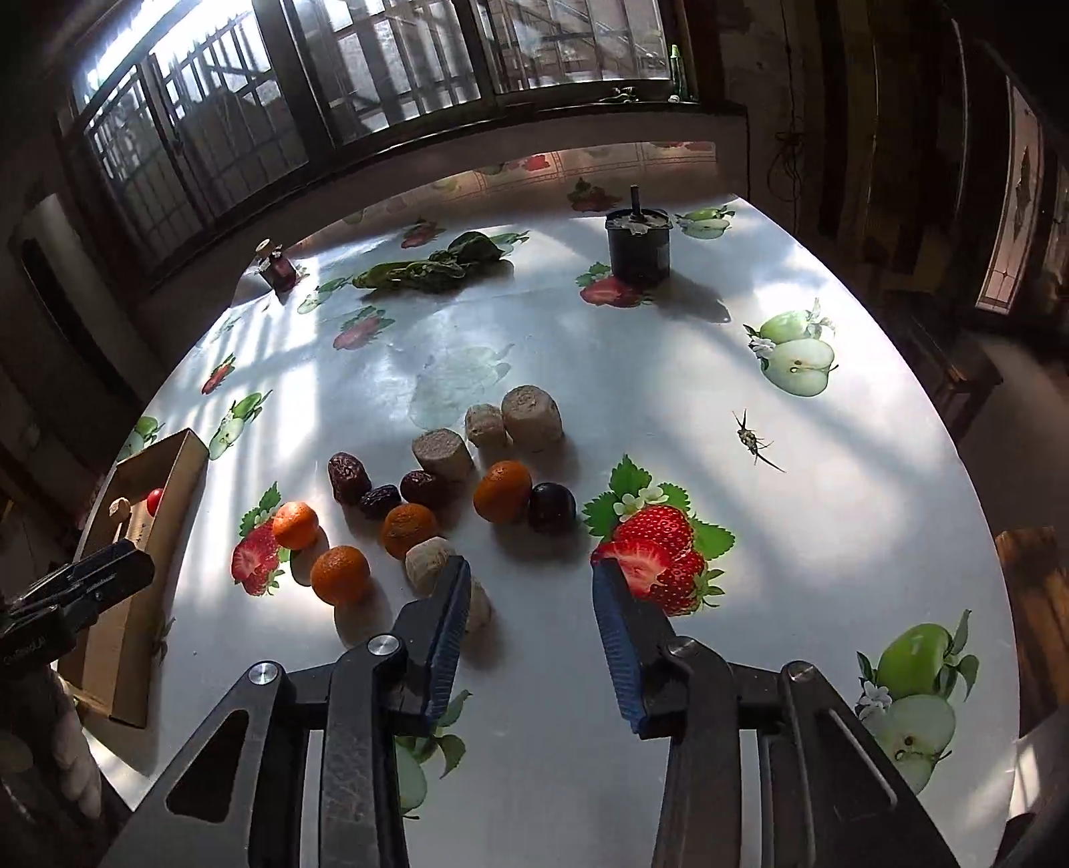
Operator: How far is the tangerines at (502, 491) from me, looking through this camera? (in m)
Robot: It's 0.205 m away.
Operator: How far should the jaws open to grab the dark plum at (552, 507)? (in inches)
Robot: Somewhere near 1.0 in.
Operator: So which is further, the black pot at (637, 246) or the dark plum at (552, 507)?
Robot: The black pot, by depth.
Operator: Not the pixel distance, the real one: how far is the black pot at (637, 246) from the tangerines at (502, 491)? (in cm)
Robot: Around 25.6 cm, point to point.
